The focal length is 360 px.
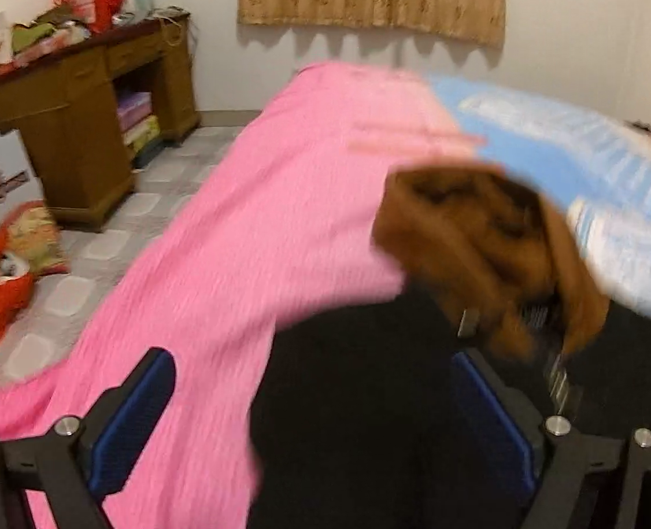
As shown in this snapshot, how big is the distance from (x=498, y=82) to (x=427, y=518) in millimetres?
1973

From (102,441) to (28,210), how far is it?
1425 millimetres

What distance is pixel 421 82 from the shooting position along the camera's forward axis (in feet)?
2.736

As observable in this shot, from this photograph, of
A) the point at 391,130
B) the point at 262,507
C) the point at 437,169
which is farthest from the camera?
the point at 391,130

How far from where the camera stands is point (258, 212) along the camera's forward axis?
0.349 metres

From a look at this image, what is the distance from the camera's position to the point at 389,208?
13.04 inches

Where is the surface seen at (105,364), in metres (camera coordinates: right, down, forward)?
(-0.160, 0.075, 0.216)

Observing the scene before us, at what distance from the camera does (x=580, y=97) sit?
1.444 metres

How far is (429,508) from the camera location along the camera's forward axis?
0.139 metres

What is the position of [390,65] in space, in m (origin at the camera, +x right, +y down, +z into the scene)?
(0.345, -1.020, 1.592)

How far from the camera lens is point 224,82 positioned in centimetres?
173.7

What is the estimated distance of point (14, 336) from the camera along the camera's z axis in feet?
2.591

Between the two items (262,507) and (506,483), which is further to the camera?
(262,507)

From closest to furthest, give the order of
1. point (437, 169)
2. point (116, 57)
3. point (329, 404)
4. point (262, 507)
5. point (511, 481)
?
point (511, 481) → point (262, 507) → point (329, 404) → point (437, 169) → point (116, 57)

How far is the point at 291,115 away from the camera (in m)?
0.574

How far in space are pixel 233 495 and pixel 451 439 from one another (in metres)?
0.121

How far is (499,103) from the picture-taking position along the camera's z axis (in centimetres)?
75.2

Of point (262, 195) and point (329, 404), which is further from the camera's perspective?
point (262, 195)

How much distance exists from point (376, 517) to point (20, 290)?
1.267 meters

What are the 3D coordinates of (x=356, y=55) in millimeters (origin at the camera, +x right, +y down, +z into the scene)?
(169, -1064, 1582)

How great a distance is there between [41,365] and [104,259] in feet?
1.493

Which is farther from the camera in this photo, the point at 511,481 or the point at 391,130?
the point at 391,130
